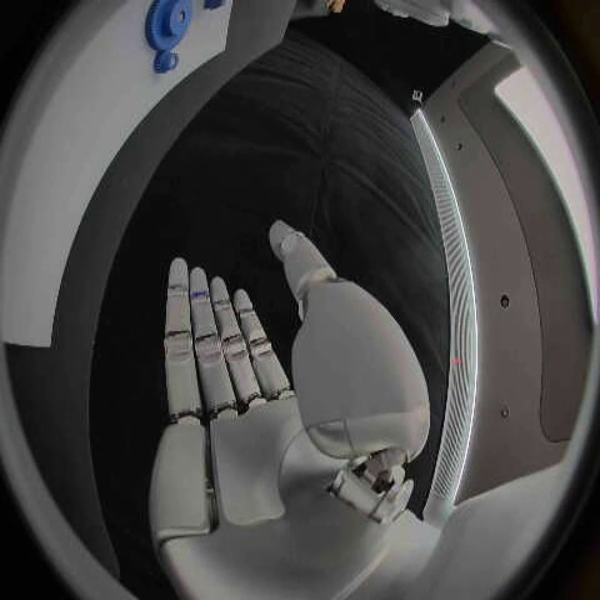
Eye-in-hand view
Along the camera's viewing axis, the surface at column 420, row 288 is 90.0 centimeters out.
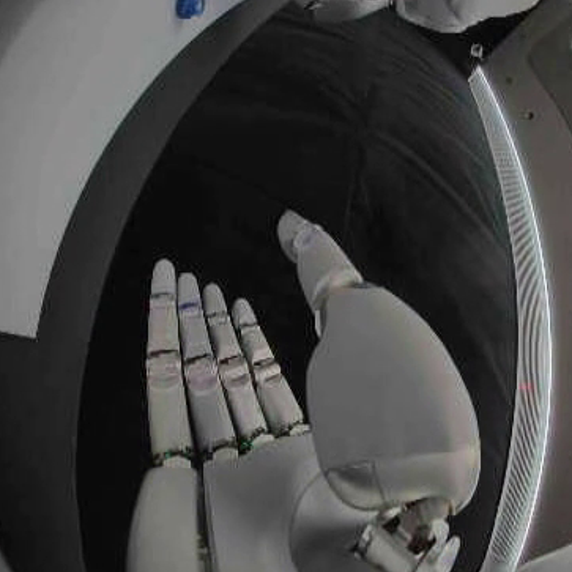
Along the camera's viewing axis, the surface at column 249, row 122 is 72.5 centimeters out.
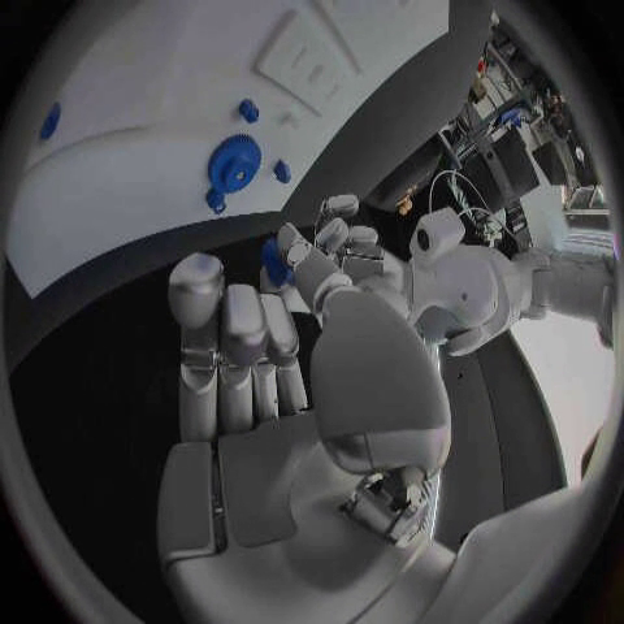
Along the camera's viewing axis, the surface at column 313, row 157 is 23.6 centimeters out.
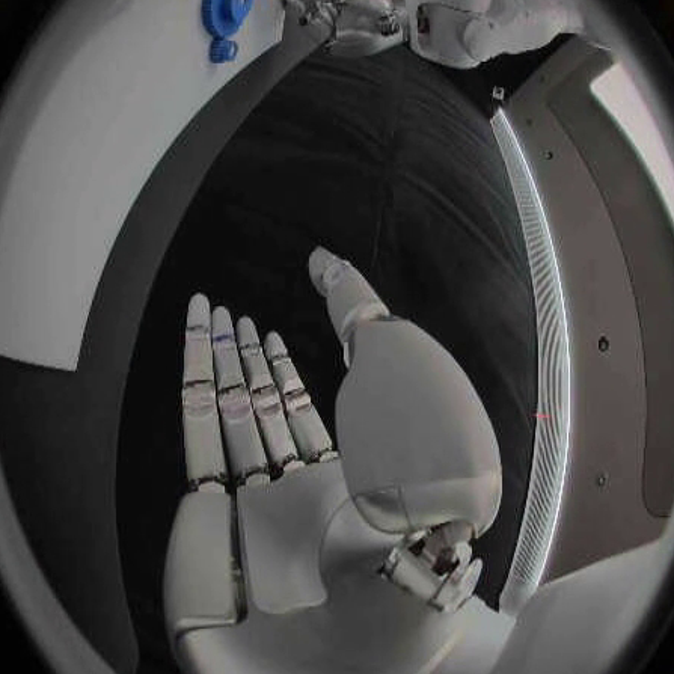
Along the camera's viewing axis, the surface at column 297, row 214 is 64.7 centimeters out.
